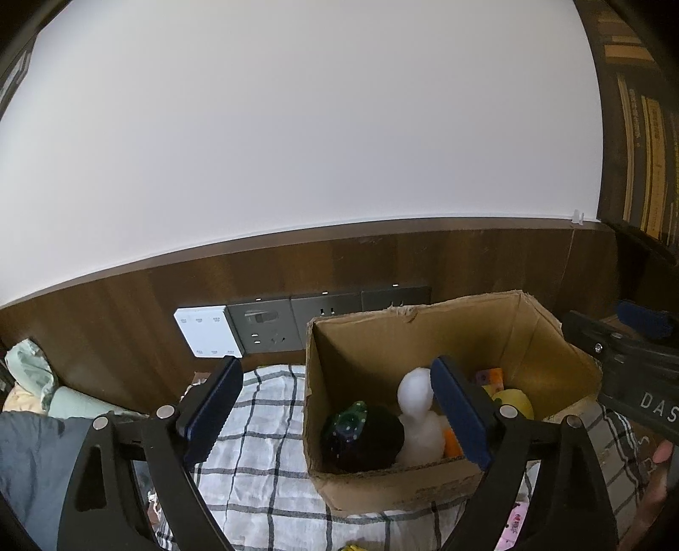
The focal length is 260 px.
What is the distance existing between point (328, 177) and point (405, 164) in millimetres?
92

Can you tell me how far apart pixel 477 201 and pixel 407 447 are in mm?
294

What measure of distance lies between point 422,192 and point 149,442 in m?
0.33

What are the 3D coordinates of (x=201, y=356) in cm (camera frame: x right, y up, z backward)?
(-21.0, -10.6, -35.7)

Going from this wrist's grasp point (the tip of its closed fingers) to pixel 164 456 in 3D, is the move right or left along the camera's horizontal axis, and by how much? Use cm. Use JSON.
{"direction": "left", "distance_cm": 4.5}

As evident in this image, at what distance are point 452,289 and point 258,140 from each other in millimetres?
296

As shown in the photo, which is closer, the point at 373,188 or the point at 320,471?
the point at 320,471

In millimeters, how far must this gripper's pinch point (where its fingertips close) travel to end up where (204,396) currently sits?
71

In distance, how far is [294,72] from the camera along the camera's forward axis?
0.21 metres

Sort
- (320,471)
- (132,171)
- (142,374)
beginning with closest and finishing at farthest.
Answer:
(320,471) < (132,171) < (142,374)

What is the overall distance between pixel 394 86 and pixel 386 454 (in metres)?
0.35

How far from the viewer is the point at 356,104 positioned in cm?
23.6

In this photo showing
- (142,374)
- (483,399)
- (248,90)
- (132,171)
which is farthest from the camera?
(142,374)

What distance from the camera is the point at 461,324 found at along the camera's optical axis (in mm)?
246

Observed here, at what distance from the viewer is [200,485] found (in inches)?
8.60

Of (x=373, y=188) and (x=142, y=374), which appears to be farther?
(x=142, y=374)

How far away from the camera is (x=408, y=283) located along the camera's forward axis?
0.997 ft

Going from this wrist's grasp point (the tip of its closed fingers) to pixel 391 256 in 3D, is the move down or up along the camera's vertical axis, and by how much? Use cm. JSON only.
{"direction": "up", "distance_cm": 7.0}

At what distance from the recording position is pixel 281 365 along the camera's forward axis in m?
0.36

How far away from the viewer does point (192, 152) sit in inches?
10.09

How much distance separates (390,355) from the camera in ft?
0.85

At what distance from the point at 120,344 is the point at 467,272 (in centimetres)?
60.2

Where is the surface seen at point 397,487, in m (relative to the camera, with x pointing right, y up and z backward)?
(0.038, -0.125, -0.125)

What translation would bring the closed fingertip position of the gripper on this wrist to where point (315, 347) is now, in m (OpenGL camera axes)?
(-0.018, -0.018, -0.099)

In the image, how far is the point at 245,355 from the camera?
1.182 feet

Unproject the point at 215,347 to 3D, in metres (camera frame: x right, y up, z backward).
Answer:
(-0.175, -0.086, -0.344)

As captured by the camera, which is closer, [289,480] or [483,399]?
[483,399]
